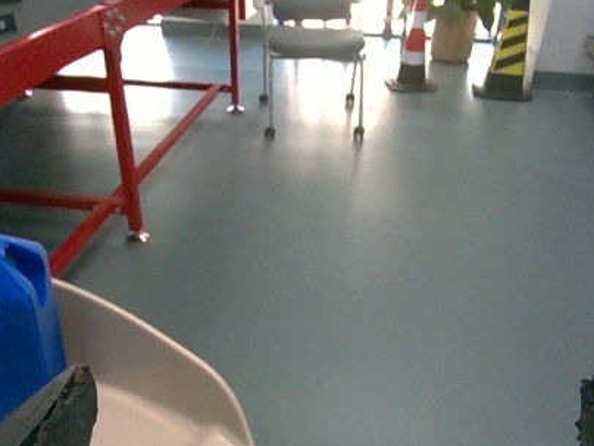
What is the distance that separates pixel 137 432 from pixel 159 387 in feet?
0.066

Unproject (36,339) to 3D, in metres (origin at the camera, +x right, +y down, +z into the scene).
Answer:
(-0.091, 0.041, 0.200)

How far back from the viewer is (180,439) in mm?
238

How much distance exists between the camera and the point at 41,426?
0.256 feet

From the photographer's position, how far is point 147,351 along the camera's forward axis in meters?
0.250

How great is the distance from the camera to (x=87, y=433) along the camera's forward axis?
9.4cm

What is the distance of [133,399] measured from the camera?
9.92 inches

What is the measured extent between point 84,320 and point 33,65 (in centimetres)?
127.0

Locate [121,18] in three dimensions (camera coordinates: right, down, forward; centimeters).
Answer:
(-52.7, -61.1, 177.1)

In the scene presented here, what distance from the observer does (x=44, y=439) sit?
0.077m

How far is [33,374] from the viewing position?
0.203 meters

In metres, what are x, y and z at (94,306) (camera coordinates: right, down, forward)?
(-0.090, 0.038, 0.257)

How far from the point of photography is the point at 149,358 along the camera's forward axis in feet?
0.818

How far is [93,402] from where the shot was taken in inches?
3.88
